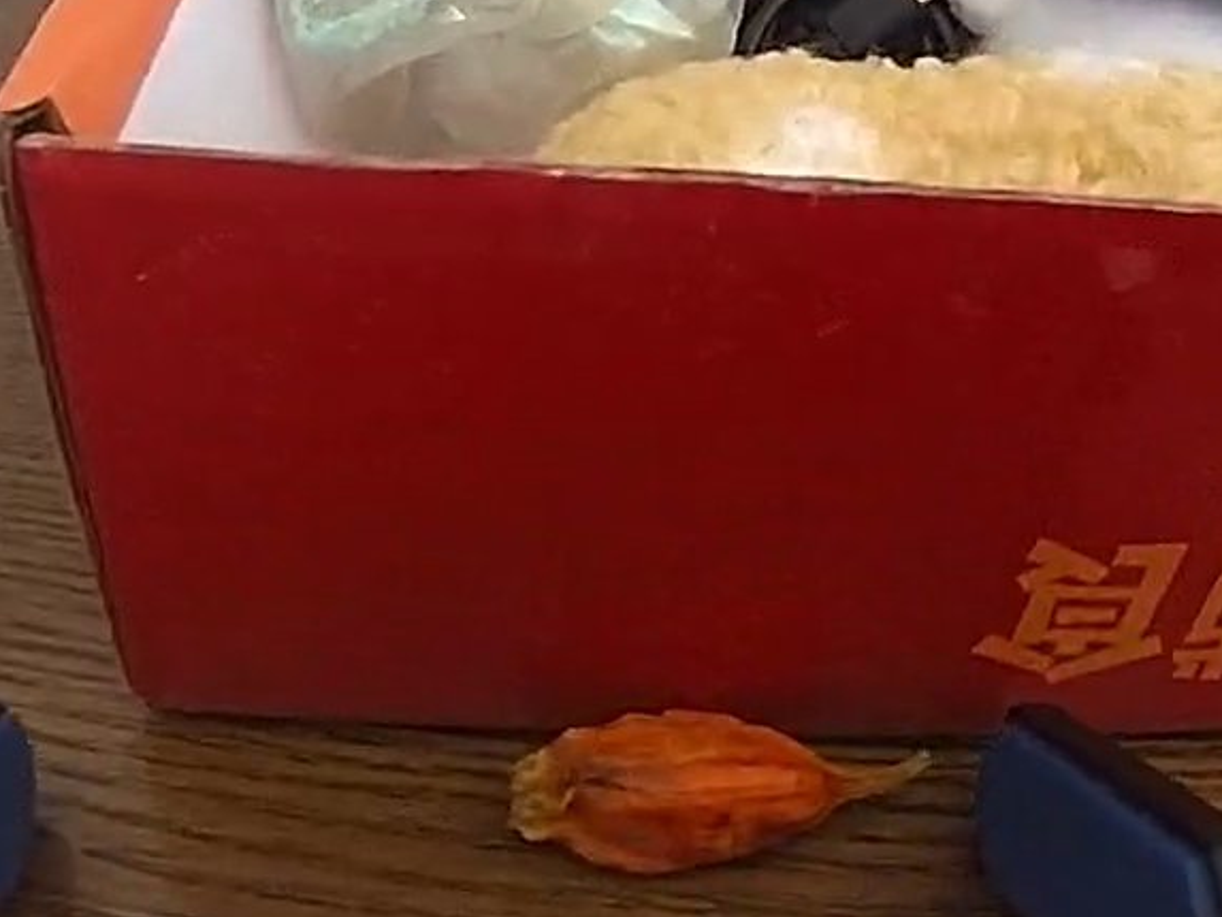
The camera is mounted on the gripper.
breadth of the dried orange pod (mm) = 15
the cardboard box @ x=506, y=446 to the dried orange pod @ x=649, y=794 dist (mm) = 39
